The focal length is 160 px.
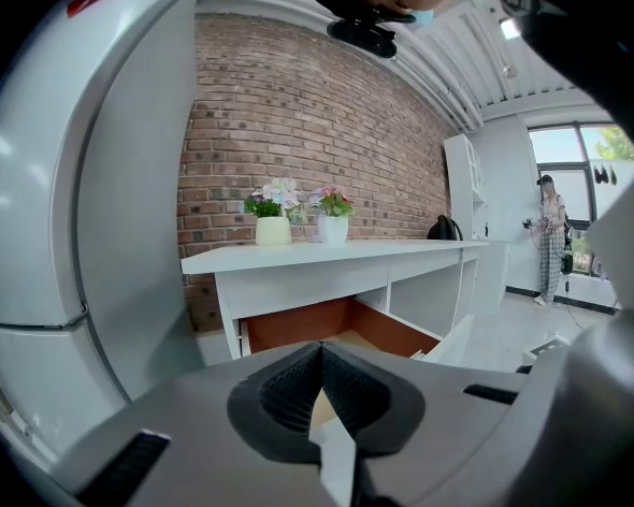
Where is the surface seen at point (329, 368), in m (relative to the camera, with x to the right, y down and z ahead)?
(0.008, 0.075, 0.092)

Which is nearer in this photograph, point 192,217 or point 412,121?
point 192,217

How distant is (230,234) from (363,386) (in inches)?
29.47

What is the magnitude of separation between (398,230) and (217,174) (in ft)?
3.905

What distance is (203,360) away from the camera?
24.07 inches

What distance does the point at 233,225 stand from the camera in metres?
0.679

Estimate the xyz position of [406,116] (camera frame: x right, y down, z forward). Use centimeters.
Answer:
(83.0, -130.5, 115.9)

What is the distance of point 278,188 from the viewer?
439 mm

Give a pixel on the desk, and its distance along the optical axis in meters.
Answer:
(337,256), 0.197 meters

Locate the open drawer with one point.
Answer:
(343, 327)

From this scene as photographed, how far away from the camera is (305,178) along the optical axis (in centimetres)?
80.4

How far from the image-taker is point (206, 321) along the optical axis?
0.642m

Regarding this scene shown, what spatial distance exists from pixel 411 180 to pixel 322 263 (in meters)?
1.378

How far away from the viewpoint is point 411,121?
1191 millimetres

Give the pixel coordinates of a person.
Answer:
(549, 245)

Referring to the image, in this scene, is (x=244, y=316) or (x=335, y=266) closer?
(x=244, y=316)

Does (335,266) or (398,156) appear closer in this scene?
(335,266)

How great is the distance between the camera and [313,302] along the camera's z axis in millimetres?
251

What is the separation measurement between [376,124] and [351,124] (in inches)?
10.23

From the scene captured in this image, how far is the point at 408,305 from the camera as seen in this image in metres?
0.801
